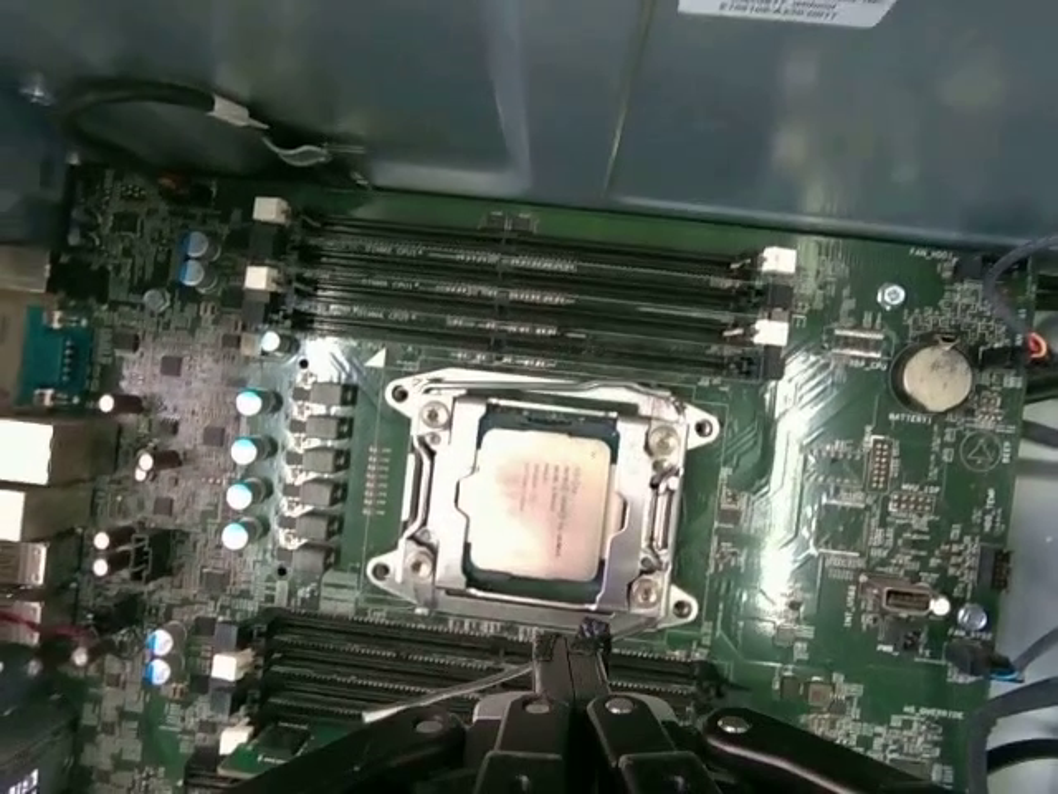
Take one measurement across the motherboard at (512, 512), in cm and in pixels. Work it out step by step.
Physical size ≈ 28.6 cm
Opposite edges: (94, 479), (1005, 552)
Size in pixels = √((1005 − 94)² + (552 − 479)²) = 914 px
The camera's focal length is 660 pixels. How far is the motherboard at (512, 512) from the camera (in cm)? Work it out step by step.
Depth = focal length × physical size ÷ size in pixels = 660 × 28.6 ÷ 914 = 20.7 cm
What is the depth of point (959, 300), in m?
0.199
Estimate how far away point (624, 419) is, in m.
0.197
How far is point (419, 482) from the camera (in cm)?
20.2
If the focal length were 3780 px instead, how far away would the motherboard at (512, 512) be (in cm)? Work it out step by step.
Depth = focal length × physical size ÷ size in pixels = 3780 × 28.6 ÷ 914 = 118.3 cm
